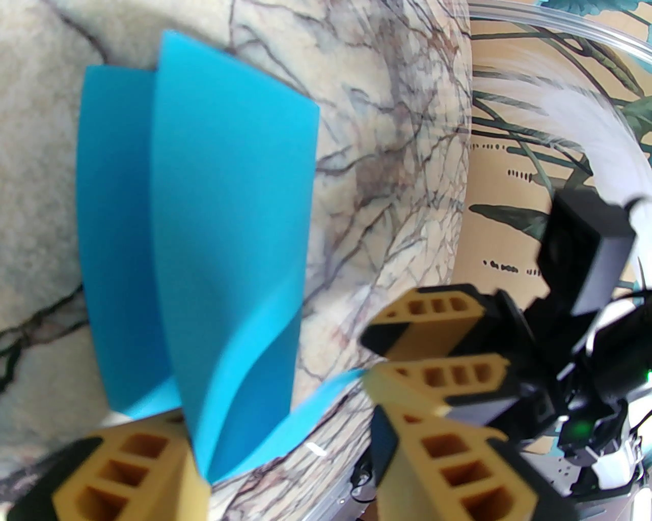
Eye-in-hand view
Prompt: Give the end-effector-frame move to the blue paper at (x=116, y=100), all three parts. Use mm. Roughly is fine.
Response: left 38 / up 84 / forward 18

